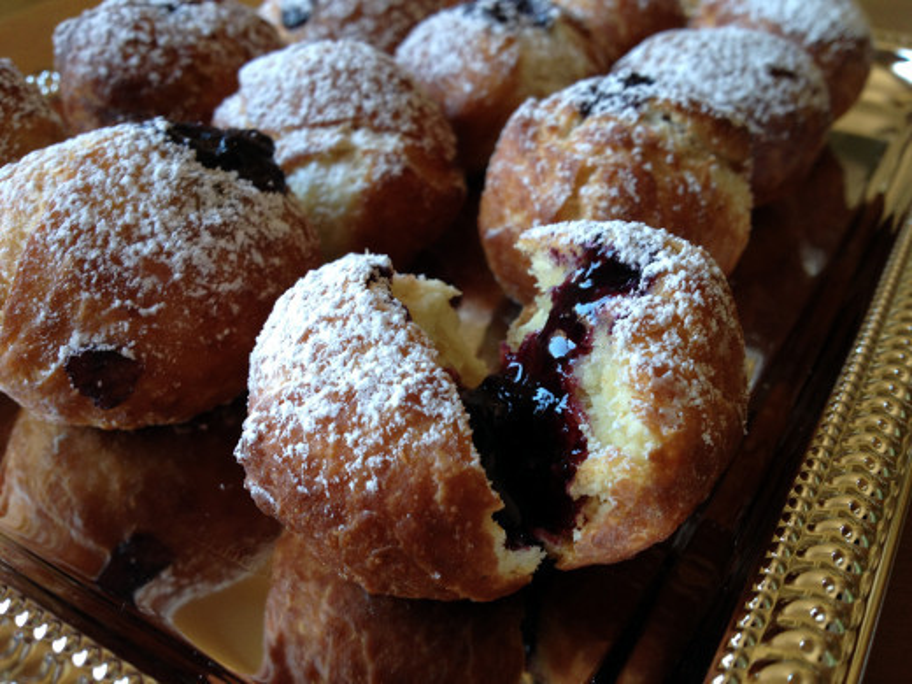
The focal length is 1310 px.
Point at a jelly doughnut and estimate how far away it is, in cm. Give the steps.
Location: (509, 434)
Edges: (246, 465), (744, 363)
Span in the image = sqrt((744 - 246)^2 + (465 - 363)^2) = 508 px
True span: about 7.8 cm
Distance = focal length * true span / span in the image = 1310 * 7.8 / 508 = 20.1 cm
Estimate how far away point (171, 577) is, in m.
0.22
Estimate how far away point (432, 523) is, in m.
0.19
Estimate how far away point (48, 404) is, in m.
0.23
